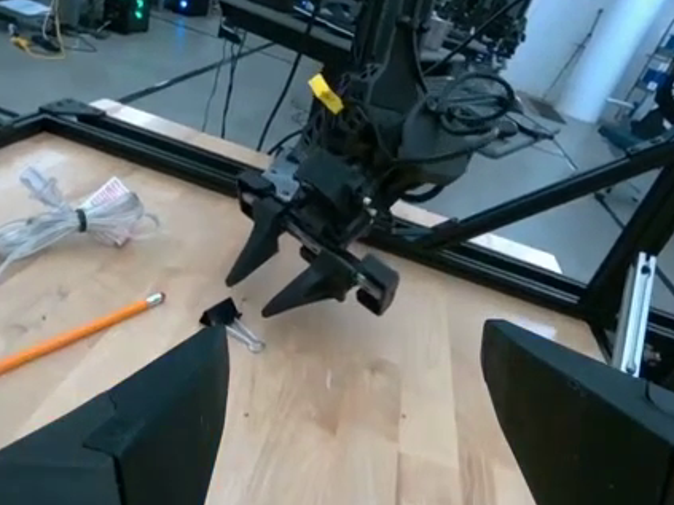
Question: If the black binder clip near (227, 309) were picked up and set down at the orange pencil near (7, 364), which way would it have moved across the image: left or right?
Answer: Left.

Question: robot gripper, avoid the orange pencil near (7, 364): which vertical image direction?
Answer: Up.

Question: Suppose the gripper extends 100 mm forward. Do the fingertips end up short of the point level with the black binder clip near (227, 309)? Answer yes or no.
Answer: Yes.

Question: Would 400 mm of travel straight ahead put the fingertips further forward than the orange pencil near (7, 364)? Answer yes or no.
Answer: Yes.

